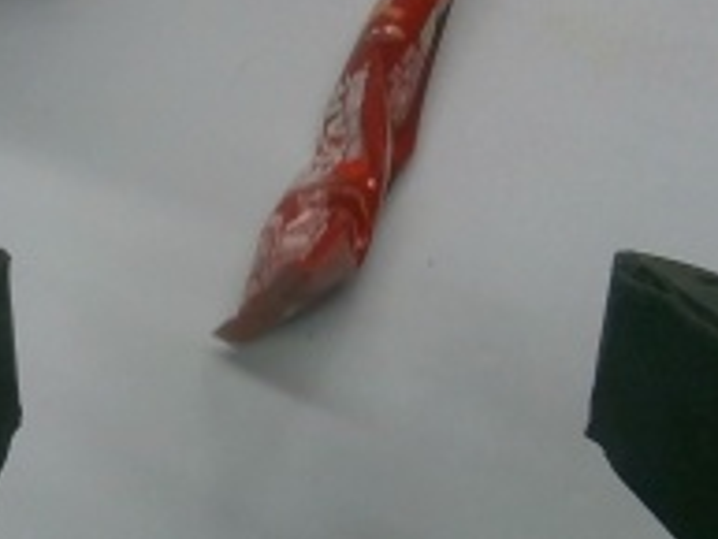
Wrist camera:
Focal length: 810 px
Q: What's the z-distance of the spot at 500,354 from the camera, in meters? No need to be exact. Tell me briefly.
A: The spot at 500,354 appears at a camera distance of 0.16 meters.
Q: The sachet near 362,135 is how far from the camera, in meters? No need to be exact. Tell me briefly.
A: The z-distance from the camera to the sachet near 362,135 is 0.18 meters.
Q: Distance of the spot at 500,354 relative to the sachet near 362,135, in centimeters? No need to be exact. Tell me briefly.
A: The Euclidean distance from the sachet near 362,135 to the spot at 500,354 measures 6 centimeters.
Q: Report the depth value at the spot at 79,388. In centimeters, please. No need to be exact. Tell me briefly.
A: The spot at 79,388 lies at roughly 15 centimeters from the camera.
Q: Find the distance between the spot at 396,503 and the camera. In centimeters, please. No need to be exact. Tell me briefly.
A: The camera sees the spot at 396,503 at a depth of 14 centimeters.
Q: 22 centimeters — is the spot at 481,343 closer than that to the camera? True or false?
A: true
